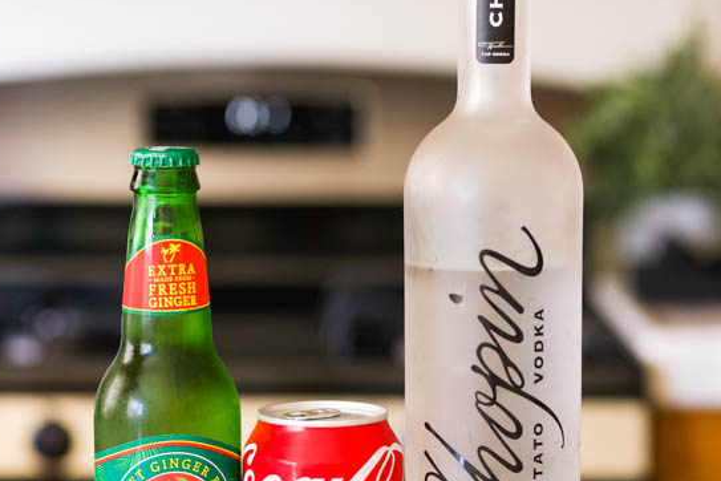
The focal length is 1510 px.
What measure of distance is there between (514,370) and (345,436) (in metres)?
0.08

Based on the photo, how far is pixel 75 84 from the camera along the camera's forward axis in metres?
2.24

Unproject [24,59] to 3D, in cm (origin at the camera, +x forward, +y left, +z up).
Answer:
(230, 51, 28)

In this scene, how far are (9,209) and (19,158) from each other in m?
0.08

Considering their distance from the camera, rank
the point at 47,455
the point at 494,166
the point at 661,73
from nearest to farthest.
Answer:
the point at 494,166, the point at 47,455, the point at 661,73

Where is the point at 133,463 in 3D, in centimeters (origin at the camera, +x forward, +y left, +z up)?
(68, 10, -10)

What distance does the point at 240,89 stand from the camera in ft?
7.42

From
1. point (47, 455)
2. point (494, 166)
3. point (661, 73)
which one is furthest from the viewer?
point (661, 73)

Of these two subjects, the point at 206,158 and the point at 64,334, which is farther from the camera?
the point at 206,158

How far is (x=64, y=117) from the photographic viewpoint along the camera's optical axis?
224 cm

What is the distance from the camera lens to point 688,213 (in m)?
2.26

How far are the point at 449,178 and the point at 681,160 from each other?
1565 millimetres

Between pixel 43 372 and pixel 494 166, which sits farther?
pixel 43 372

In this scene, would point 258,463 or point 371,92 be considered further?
point 371,92

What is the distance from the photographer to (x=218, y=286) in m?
2.23

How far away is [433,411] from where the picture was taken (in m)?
0.67

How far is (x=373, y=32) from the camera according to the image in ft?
7.59

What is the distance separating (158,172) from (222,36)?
165cm

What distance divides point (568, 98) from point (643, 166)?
0.62 feet

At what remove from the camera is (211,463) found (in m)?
0.68

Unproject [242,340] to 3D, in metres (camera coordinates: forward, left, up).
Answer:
(1.93, 0.15, -0.13)

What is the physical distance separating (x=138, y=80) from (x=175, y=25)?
115 mm

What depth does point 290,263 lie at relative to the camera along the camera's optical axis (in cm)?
223
